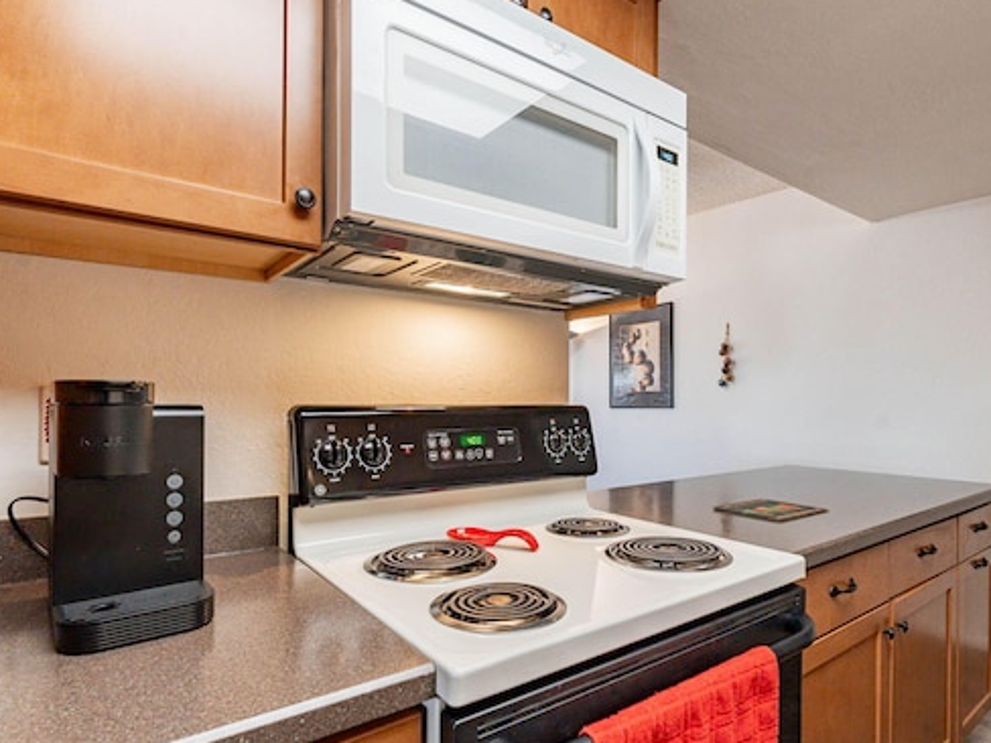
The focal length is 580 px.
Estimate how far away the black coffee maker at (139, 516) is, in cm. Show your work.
Opposite edges: (124, 381), (133, 644)
Real size ~ 34.1 cm
Size in pixels = sqrt((133 - 124)**2 + (644 - 381)**2) = 263 px
Depth = focal length * real size / size in pixels = 580 * 34.1 / 263 = 75.2 cm
